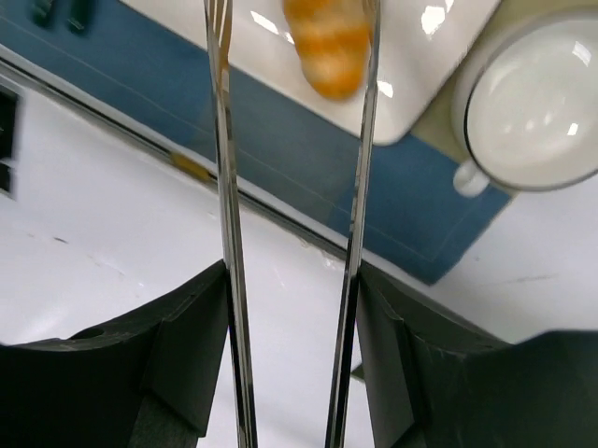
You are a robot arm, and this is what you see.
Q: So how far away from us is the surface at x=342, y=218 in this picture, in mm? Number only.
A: 330
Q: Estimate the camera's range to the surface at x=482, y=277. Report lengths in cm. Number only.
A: 34
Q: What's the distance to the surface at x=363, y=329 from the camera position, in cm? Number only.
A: 12
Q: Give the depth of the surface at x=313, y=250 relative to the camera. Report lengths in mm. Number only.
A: 349
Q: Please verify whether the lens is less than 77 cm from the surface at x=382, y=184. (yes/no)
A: yes
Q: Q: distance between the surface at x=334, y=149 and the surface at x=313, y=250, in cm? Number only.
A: 10
